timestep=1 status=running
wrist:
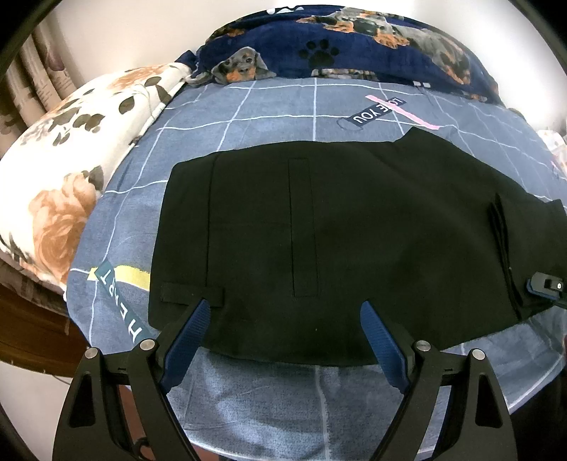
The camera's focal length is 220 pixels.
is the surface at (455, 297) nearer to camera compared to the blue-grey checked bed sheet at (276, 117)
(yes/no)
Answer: yes
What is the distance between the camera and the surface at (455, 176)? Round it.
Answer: around 18 cm
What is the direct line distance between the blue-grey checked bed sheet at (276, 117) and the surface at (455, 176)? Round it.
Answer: around 25 cm
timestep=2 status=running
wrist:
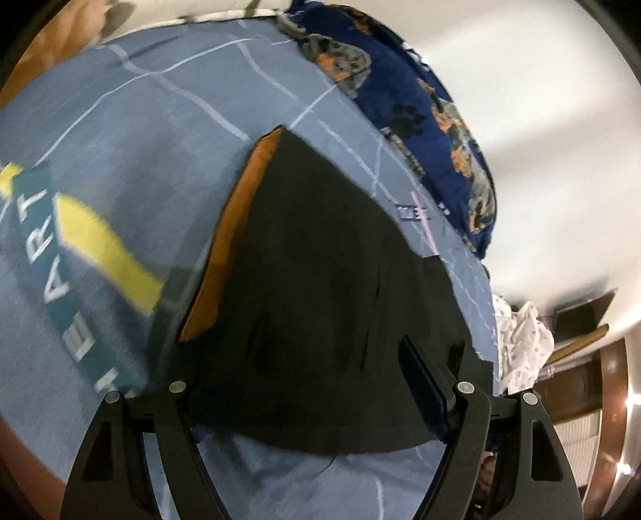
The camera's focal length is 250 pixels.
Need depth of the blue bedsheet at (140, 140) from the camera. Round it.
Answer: around 10 cm
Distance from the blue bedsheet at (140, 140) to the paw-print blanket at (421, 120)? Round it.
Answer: around 45 cm
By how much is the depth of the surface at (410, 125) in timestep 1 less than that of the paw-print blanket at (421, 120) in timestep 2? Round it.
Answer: 12 cm
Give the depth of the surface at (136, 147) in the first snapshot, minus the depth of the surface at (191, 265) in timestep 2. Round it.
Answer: 19 cm
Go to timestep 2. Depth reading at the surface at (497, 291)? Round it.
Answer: around 108 cm
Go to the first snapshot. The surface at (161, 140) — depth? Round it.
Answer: around 29 cm
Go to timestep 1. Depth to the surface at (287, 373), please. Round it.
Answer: around 13 cm
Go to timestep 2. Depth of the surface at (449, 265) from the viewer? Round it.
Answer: around 43 cm
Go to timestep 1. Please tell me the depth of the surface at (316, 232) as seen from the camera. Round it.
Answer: around 16 cm
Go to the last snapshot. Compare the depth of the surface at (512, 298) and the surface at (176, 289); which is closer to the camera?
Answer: the surface at (176, 289)
